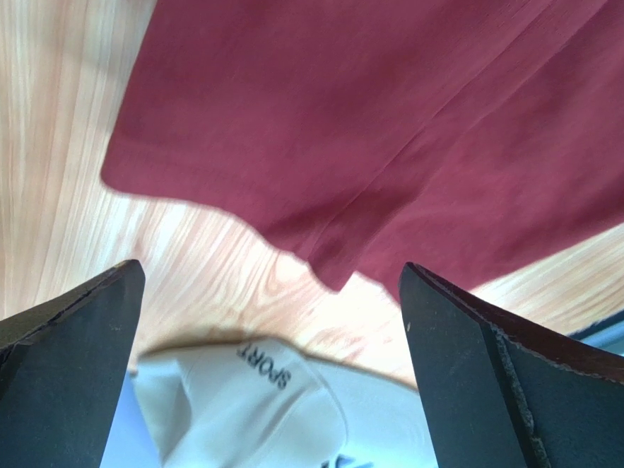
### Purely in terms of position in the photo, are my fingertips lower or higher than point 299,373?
higher

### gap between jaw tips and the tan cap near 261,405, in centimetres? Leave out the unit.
19.3

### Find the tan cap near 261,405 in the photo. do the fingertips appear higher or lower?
higher

